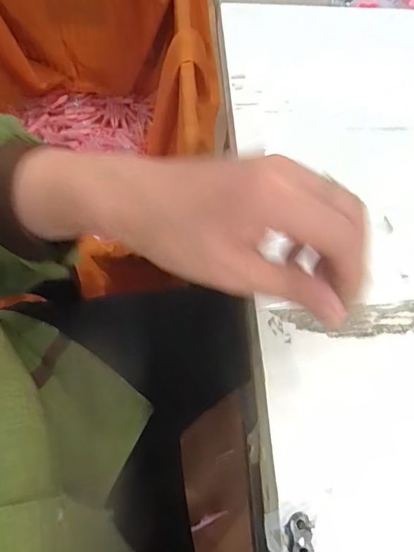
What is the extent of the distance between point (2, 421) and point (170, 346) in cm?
38.0

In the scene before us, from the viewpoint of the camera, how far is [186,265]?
8.81 inches

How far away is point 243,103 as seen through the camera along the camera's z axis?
1.171 feet

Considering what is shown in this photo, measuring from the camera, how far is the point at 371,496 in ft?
0.885

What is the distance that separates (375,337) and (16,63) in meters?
1.014

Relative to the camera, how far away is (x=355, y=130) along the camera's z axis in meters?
0.356

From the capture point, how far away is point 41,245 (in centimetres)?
29.9

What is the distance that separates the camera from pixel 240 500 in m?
0.933

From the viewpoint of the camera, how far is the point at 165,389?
59.6 centimetres

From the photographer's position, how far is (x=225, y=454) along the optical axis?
98.1cm

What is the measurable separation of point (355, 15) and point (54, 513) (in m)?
0.430

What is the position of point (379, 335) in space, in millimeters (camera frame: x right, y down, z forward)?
(111, 38, 304)

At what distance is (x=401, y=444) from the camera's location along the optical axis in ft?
0.928

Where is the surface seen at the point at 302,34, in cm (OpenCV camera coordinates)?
(8.0, -20.2, 38.4)

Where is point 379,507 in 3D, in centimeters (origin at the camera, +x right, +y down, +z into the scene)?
(9.7, 13.0, 26.8)

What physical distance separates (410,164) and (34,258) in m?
0.282

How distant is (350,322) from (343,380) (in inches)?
1.46
